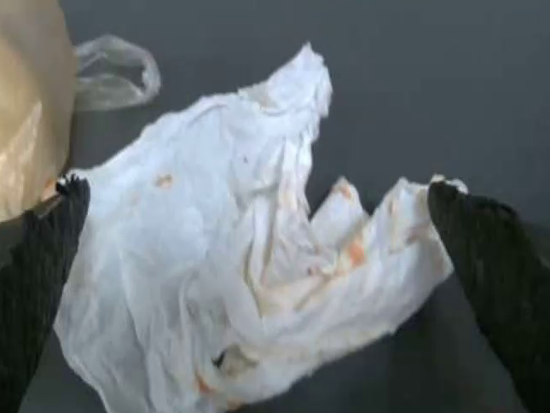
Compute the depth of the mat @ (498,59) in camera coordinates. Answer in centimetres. 17.7cm
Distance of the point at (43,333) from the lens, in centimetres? 9.1cm
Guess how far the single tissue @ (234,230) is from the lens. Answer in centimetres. 11.5cm
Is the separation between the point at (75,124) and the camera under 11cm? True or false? False
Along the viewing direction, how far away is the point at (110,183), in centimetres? 12.5cm
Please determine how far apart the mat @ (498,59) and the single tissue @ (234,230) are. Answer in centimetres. 12.8cm
